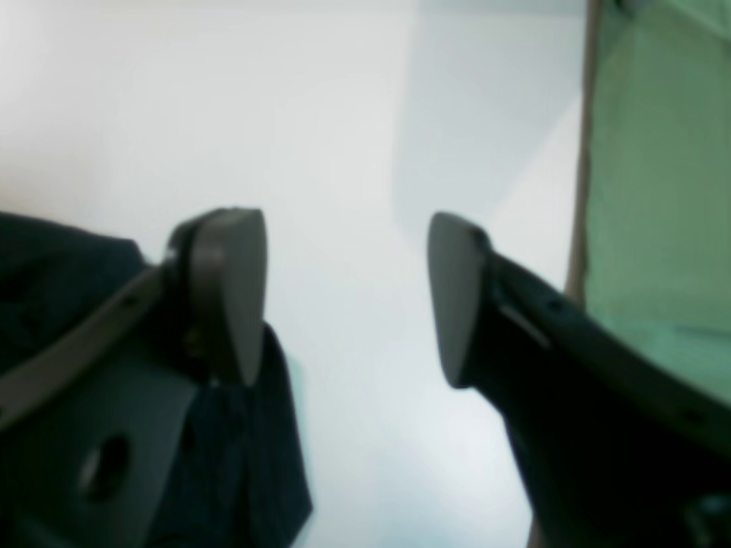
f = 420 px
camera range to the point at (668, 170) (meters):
0.363
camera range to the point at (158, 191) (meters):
0.207
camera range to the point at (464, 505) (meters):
0.253
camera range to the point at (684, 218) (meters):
0.365
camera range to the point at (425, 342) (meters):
0.256
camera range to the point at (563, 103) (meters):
0.324
